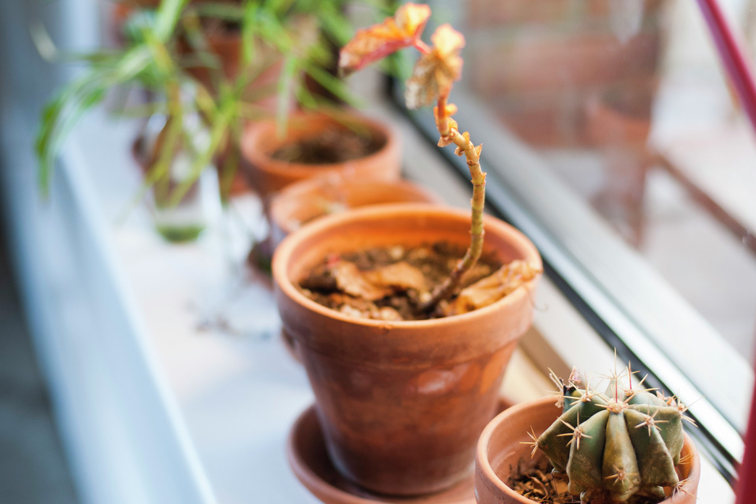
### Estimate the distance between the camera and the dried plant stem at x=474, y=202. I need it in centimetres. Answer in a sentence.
From where the picture was taken, the dried plant stem at x=474, y=202 is about 46.4 cm away.

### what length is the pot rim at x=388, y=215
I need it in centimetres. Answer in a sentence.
The maximum extent of the pot rim at x=388, y=215 is roughly 13.6 cm.

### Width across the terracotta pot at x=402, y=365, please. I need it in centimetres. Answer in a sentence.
The width of the terracotta pot at x=402, y=365 is 13.7 cm.

